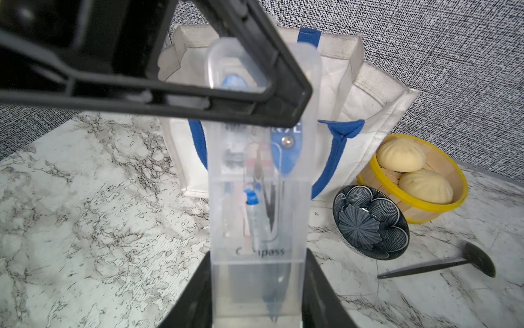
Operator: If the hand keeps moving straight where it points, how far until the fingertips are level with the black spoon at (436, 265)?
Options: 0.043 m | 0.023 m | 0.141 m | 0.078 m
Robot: 0.141 m
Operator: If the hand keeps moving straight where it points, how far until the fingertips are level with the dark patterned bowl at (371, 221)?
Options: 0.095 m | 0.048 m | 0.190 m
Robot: 0.190 m
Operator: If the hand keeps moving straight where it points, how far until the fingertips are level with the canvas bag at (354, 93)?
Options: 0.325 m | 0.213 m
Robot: 0.213 m
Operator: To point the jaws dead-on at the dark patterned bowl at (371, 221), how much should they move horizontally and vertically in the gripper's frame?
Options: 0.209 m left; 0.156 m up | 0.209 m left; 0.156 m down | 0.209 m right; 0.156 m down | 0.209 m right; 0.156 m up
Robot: 0.209 m right; 0.156 m down
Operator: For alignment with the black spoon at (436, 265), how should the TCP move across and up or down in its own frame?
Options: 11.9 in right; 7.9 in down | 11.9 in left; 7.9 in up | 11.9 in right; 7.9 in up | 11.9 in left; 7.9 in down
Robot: 11.9 in right; 7.9 in down
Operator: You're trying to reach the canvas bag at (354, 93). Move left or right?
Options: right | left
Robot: right
